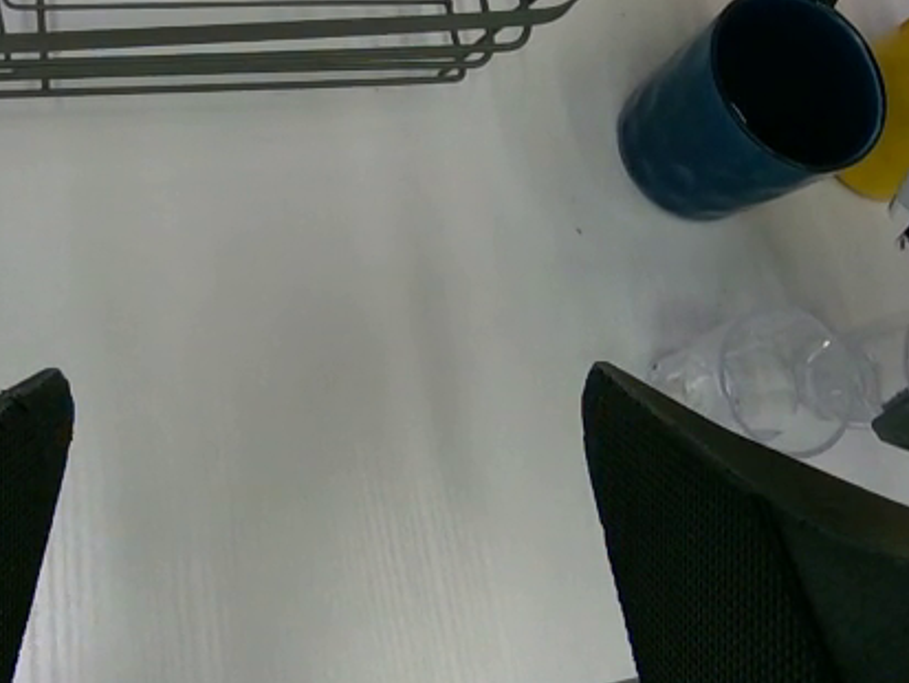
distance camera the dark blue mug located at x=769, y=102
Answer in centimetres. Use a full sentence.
The dark blue mug located at x=769, y=102 lies at roughly 43.4 centimetres from the camera.
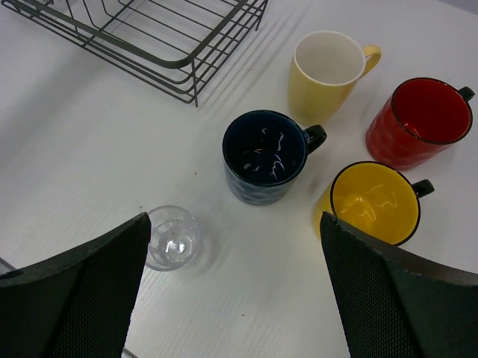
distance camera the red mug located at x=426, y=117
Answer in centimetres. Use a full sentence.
The red mug located at x=426, y=117 lies at roughly 36.6 centimetres from the camera.
